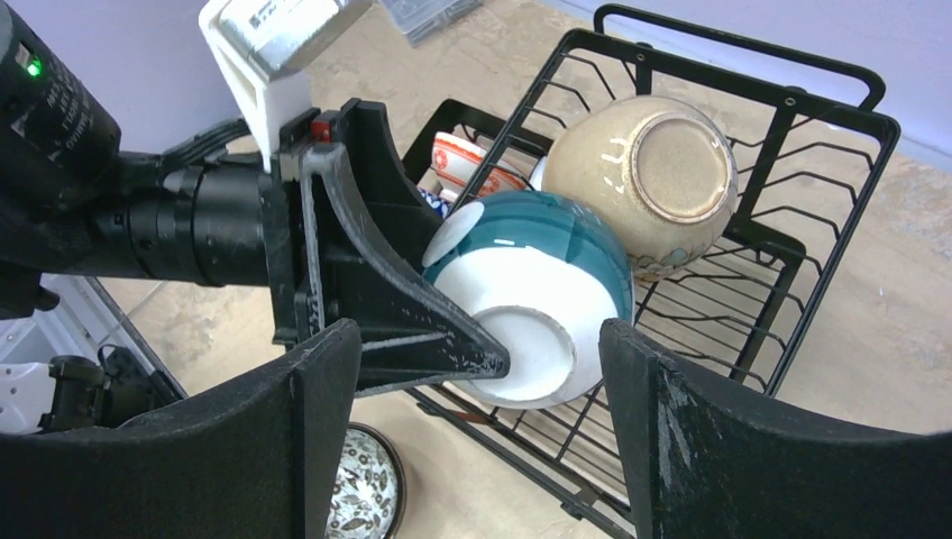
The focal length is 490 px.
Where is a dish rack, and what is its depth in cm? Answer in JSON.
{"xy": [729, 313], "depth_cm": 48.4}
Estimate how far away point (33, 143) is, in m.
0.158
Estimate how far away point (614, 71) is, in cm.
60.6
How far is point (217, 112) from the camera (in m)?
0.754
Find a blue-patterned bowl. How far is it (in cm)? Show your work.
Location: (523, 257)
Endpoints: (503, 193), (567, 401)
Span in pixels = sqrt((567 - 503)**2 + (401 - 193)**2) = 218 px
Real span ~ 10.0 cm
Depth = focal length * real span / span in pixels = 490 * 10.0 / 218 = 22.5 cm
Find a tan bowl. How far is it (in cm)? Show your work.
Location: (639, 163)
Endpoints: (587, 116), (715, 239)
Span in pixels = sqrt((715 - 587)**2 + (239 - 116)**2) = 178 px
Real span ~ 9.6 cm
Depth = focal length * real span / span in pixels = 490 * 9.6 / 178 = 26.4 cm
